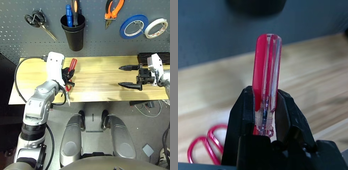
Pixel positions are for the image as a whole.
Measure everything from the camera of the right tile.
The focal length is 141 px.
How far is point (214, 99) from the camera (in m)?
0.305
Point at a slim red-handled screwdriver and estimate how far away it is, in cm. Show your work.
Position in the image: (267, 64)
Edges: (252, 84), (277, 86)
Size in the image = √((277 - 252)² + (86 - 84)²) = 25 px
Actual size ≈ 2.0 cm
Depth = focal length · actual size / size in the image = 141 · 2.0 / 25 = 11.3 cm
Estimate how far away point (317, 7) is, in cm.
32.1
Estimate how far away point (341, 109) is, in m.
0.305
